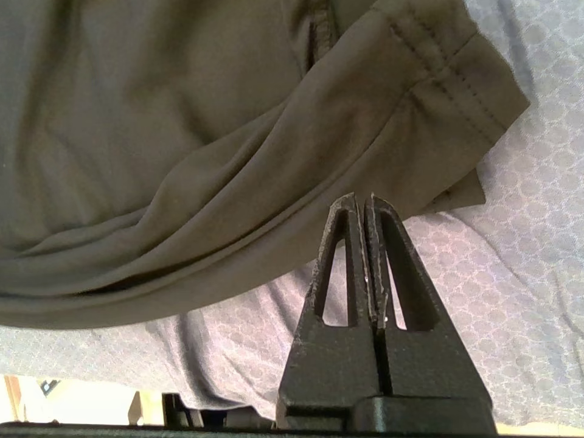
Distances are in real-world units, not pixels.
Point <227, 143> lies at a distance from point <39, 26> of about 12 cm.
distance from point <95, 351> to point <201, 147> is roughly 18 cm
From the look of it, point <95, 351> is 28 cm from the camera.
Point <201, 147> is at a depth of 18 cm.
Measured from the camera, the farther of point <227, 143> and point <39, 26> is point <39, 26>.
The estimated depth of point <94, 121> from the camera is 21 cm.
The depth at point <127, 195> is 21 cm.
